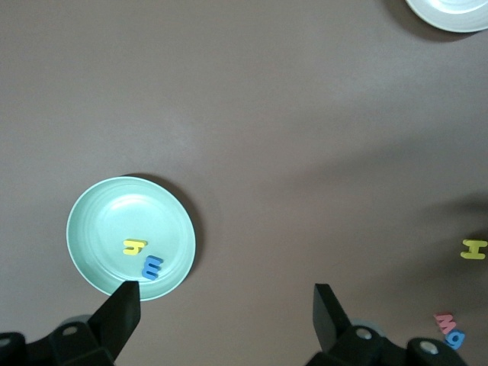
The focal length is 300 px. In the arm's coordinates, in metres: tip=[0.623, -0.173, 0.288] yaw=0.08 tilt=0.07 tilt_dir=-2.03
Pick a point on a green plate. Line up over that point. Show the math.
Green plate: at (120, 209)
Going straight down, the gripper lands at: (246, 198)
Error right in the picture ≈ -0.197 m
Error up in the picture ≈ -0.012 m
Picture right, in the arm's axes = (cos(yaw), sin(yaw)) = (cos(0.08), sin(0.08)) = (0.997, 0.080)
Picture up, in the arm's axes = (-sin(yaw), cos(yaw)) = (-0.080, 0.997)
Move = error right · picture right + error up · picture up = -0.197 · (0.997, 0.080) + (-0.012) · (-0.080, 0.997) = (-0.195, -0.028) m
Goal = tip + move = (0.623, -0.173) + (-0.195, -0.028) = (0.428, -0.201) m
Length of the move = √((-0.195)² + (-0.028)²) = 0.197 m
Lined up before the move (within 0.02 m)? 0.197 ≥ 0.02, so no
